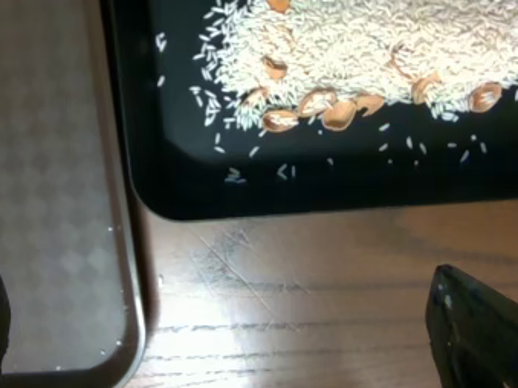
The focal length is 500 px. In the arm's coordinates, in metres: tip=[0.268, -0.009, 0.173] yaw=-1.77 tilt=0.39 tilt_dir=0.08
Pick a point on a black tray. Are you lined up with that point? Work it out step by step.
Black tray: at (167, 188)
Going straight down, the gripper lands at: (247, 176)
Gap right in the picture: about -0.044 m
Gap up in the picture: about -0.007 m
Picture right, in the arm's axes = (cos(yaw), sin(yaw)) = (cos(-1.77), sin(-1.77)) = (-0.198, -0.980)
Picture up, in the arm's axes = (-sin(yaw), cos(yaw)) = (0.980, -0.198)
Move = gap right * picture right + gap up * picture up = -0.044 * (-0.198, -0.980) + (-0.007) * (0.980, -0.198) = (0.002, 0.045) m
New position = tip + move = (0.268, -0.009) + (0.002, 0.045) = (0.270, 0.036) m
Distance to move = sqrt(0.002^2 + 0.045^2) = 0.045 m
Lined up (within 0.02 m)? 0.045 >= 0.02, so no
